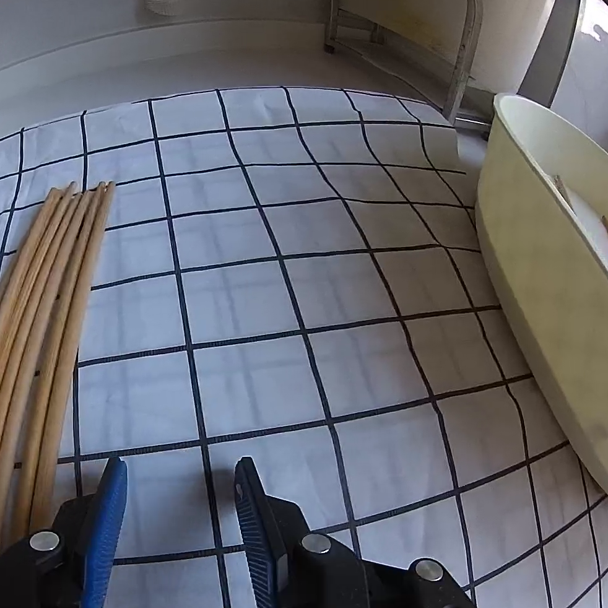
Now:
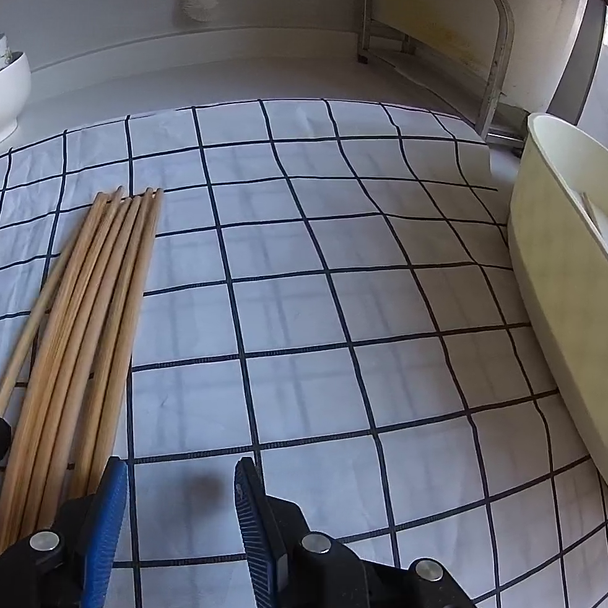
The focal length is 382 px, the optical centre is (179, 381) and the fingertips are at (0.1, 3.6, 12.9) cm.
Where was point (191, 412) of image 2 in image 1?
[137, 406]
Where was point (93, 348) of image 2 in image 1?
[39, 344]
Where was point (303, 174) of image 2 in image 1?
[259, 162]
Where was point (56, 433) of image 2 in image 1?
[2, 431]
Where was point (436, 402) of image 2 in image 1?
[398, 389]
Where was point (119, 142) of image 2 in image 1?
[74, 137]
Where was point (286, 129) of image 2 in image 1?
[243, 117]
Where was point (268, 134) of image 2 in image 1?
[224, 123]
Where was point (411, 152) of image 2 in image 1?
[374, 136]
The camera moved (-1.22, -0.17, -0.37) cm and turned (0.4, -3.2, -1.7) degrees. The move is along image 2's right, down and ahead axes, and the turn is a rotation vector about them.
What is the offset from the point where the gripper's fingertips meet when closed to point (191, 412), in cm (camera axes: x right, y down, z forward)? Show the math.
Same point in image 1: (137, 406)
Lens distortion: small
Without the rotation = (137, 406) rotated by (-0.4, 3.2, 1.7) degrees = (158, 408)
Disparity in x = 158 - 191 = -33 px
Pixels from centre = 158 - 179 = -21 px
Depth = (focal length * move right - pixels from centre * move ahead) / disparity = (382 * (-1.22) - (-21) * (-0.37)) / (-33) = (-466.04 - 7.77) / (-33) = -473.81 / (-33) = 14.4 cm
Right of the camera = (x - centre x) * depth / focal length = (191 - 179) * 14.4 / 382 = 0.5 cm
Down from the camera = (y - centre y) * depth / focal length = (412 - 381) * 14.4 / 382 = 1.2 cm
Offset = (right, down, depth) - fingertips = (0.5, 1.2, 14.4) - (0.1, 3.6, 12.9) = (0.4, -2.4, 1.5) cm
Is that point where the fingertips would close? no
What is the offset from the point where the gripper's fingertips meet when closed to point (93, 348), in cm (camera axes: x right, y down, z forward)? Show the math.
Same point in image 1: (39, 344)
Lens distortion: too large to triangulate
Depth by eye ≈ 15.3 cm
Right of the camera = (x - centre x) * depth / focal length = (93 - 179) * 15.3 / 382 = -3.4 cm
Down from the camera = (y - centre y) * depth / focal length = (348 - 381) * 15.3 / 382 = -1.3 cm
Offset = (right, down, depth) - fingertips = (-3.4, -1.3, 15.3) - (0.1, 3.6, 12.9) = (-3.5, -4.9, 2.4) cm
Is that point where the fingertips would close? no
